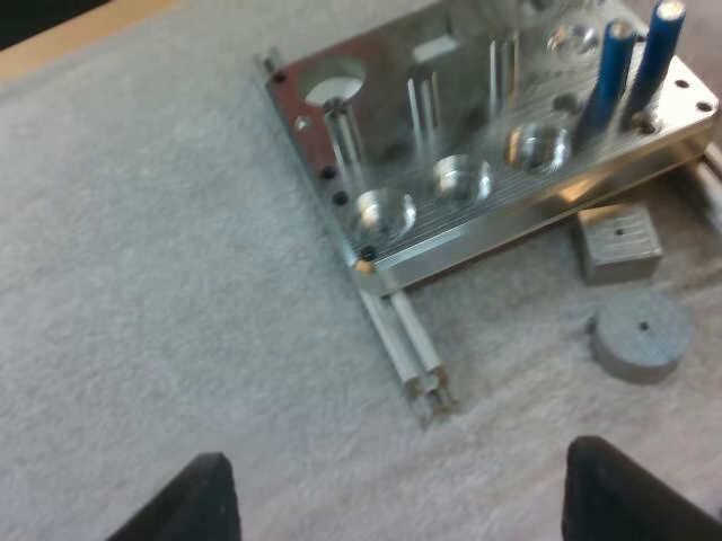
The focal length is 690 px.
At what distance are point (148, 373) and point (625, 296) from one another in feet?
0.990

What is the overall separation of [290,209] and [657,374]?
0.267m

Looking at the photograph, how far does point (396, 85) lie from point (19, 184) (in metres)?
0.313

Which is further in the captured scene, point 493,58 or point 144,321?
point 144,321

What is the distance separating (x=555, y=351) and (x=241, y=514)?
208mm

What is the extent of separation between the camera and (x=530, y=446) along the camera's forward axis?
0.392 metres

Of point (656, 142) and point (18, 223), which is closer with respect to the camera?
point (656, 142)

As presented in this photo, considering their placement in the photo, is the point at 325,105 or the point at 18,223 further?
the point at 18,223

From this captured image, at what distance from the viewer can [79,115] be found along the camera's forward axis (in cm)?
57.5

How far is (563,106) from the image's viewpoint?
43.2 centimetres

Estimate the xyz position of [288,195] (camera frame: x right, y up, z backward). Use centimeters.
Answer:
(-6.4, 6.4, -50.4)

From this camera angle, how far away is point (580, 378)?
16.00 inches

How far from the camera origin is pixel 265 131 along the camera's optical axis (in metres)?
0.537

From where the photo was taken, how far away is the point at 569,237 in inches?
17.84

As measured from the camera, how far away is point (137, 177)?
0.534m

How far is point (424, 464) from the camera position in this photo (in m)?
0.396

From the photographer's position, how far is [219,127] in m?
0.546

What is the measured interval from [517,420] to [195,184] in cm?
29.4

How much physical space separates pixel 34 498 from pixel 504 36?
0.398 m

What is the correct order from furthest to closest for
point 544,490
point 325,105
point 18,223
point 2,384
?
point 18,223 > point 2,384 > point 325,105 > point 544,490

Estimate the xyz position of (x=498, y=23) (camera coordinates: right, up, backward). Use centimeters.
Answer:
(8.4, 17.9, -47.5)

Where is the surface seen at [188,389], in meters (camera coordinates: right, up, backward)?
(-0.119, -0.068, -0.442)

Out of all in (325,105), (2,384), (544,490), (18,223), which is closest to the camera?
(544,490)
